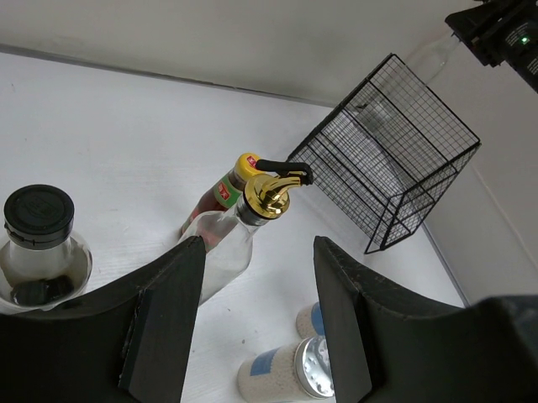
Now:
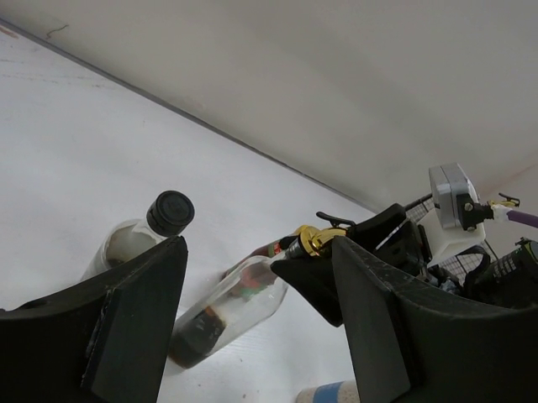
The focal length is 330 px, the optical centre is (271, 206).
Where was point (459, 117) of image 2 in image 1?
out of view
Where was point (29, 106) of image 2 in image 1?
out of view
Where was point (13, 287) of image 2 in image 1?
out of view
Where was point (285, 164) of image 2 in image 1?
[211, 83]
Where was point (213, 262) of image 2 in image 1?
[164, 222]
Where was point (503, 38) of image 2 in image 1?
out of view
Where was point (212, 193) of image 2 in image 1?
[135, 146]
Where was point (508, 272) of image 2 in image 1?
moved
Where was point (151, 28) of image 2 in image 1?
out of view
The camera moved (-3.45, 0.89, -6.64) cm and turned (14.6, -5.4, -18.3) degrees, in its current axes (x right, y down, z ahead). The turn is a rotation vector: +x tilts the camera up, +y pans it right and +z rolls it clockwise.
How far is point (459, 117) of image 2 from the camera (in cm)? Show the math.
Same point in image 1: out of view, so can't triangulate
Depth ≈ 73.0 cm
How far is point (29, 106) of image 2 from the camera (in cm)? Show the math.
Same point in image 1: out of view, so can't triangulate
Depth ≈ 48.4 cm
